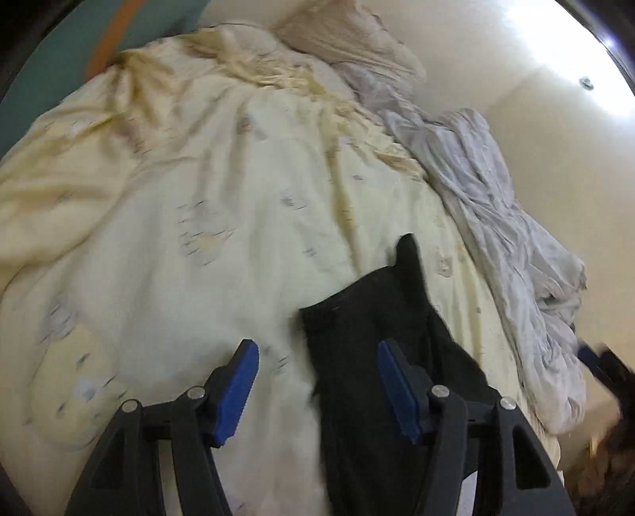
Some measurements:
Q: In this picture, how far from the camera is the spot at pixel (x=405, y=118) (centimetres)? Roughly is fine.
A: 64 cm
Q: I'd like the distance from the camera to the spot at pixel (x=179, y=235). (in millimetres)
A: 125 mm
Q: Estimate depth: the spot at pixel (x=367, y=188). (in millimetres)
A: 316 mm
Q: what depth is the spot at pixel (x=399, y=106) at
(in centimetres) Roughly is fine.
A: 66 cm
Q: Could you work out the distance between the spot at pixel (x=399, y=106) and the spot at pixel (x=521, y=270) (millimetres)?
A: 653 mm
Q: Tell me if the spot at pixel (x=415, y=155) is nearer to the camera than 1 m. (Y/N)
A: Y
